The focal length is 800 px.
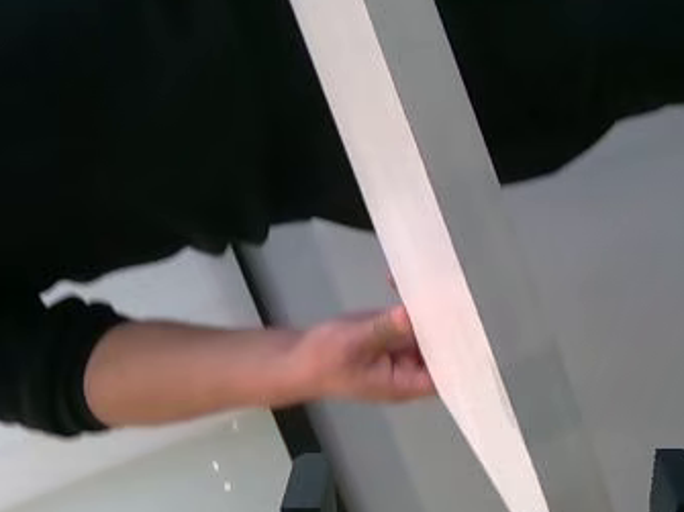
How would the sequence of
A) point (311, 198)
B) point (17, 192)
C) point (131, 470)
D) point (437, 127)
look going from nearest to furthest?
point (437, 127) → point (17, 192) → point (311, 198) → point (131, 470)

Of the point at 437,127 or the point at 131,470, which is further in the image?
the point at 131,470

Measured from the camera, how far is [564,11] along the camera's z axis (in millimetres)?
683

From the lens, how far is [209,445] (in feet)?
4.785

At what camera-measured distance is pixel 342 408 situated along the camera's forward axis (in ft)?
4.952

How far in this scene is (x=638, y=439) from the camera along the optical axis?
1536 millimetres

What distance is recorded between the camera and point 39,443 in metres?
1.416

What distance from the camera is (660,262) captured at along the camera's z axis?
5.011 ft

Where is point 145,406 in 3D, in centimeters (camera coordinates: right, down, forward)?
(-14.9, 11.7, 63.8)

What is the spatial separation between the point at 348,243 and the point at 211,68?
0.873 meters

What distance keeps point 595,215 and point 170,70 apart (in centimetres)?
108.5

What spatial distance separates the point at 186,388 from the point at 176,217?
0.481ft

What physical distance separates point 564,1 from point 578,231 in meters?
0.889

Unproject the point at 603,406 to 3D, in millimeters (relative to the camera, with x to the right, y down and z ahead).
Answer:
(517, 299, 1530)

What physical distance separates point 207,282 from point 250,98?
84.9 cm

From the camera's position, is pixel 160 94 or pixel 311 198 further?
pixel 311 198

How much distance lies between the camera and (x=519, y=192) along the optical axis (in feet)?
4.945

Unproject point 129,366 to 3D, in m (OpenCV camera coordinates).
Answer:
(-0.162, 0.085, 0.642)

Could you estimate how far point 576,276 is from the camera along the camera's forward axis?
1.519m

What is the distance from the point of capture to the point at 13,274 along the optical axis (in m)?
0.684

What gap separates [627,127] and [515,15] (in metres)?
0.935

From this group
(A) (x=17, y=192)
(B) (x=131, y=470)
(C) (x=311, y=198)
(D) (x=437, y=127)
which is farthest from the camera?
(B) (x=131, y=470)

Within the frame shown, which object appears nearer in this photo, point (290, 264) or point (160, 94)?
point (160, 94)
